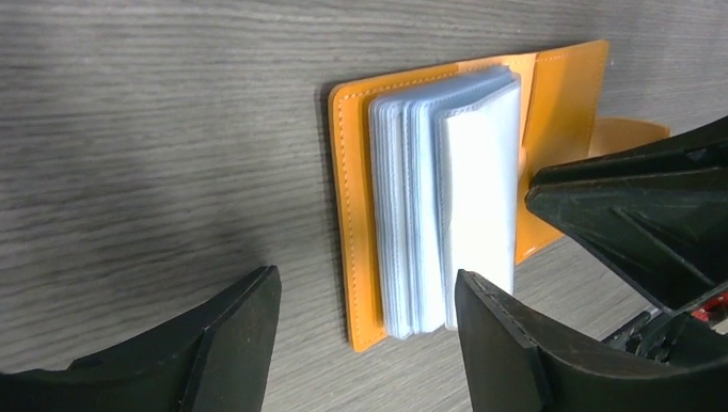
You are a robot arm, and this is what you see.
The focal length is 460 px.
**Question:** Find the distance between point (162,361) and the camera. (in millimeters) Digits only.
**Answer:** 73

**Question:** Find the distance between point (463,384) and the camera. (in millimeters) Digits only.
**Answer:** 251

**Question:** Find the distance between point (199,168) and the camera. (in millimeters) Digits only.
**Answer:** 128

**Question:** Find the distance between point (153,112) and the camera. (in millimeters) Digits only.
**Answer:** 117

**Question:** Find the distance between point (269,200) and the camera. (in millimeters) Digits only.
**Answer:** 144

